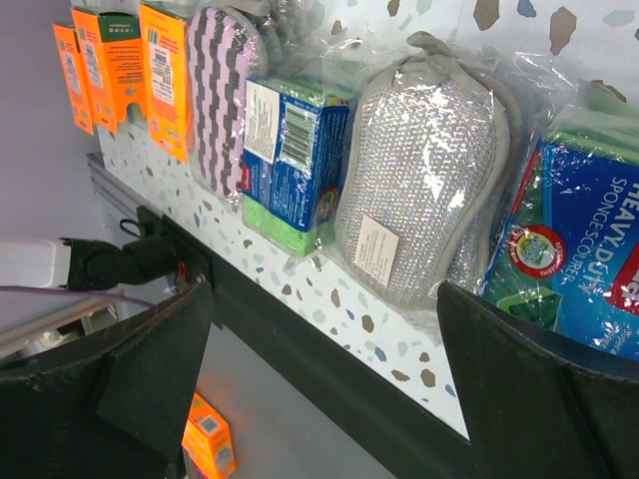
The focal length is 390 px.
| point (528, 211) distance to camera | 17.3 centimetres |
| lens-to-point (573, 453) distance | 6.9 centimetres |
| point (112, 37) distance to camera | 43.3 centimetres |
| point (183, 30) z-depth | 32.2 centimetres |
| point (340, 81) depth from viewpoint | 24.6 centimetres |
